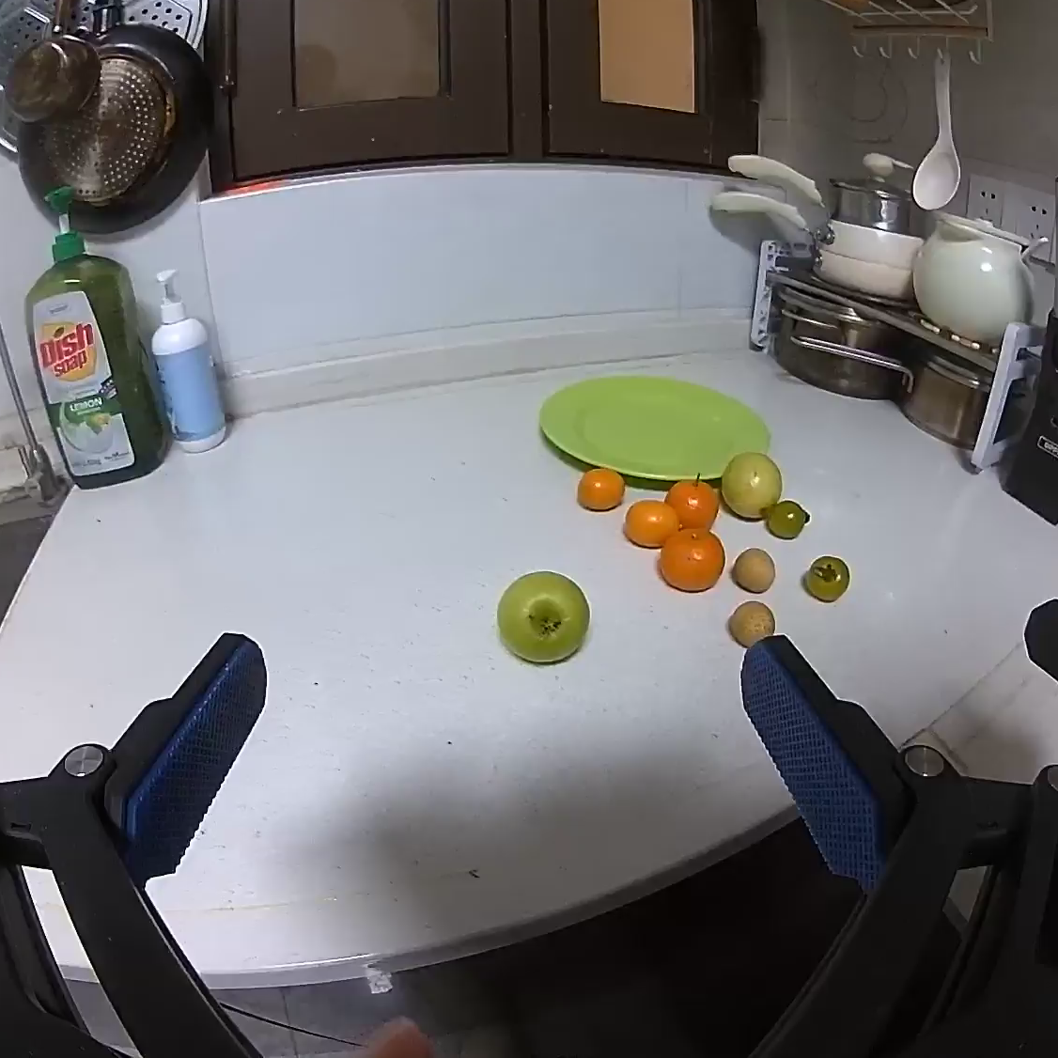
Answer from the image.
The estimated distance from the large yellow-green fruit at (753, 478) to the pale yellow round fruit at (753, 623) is 14 cm.
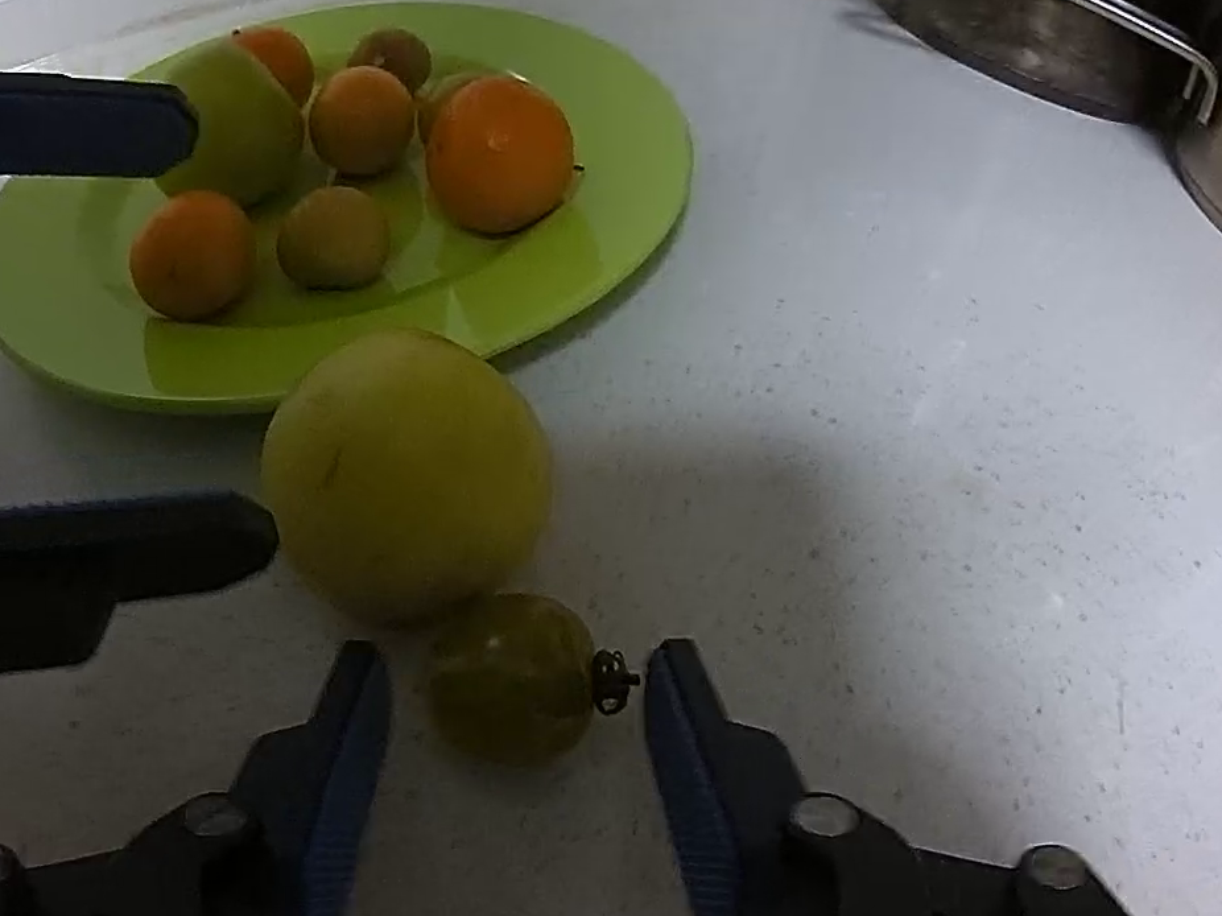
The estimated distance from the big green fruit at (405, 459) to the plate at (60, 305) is 13 cm.
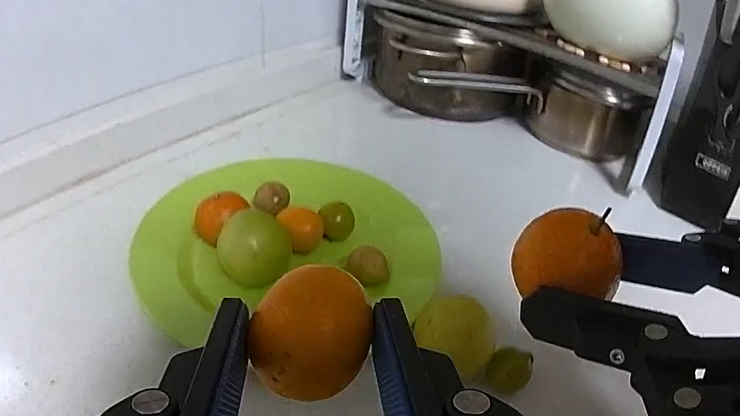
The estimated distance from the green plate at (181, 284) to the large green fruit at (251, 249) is 6 cm.
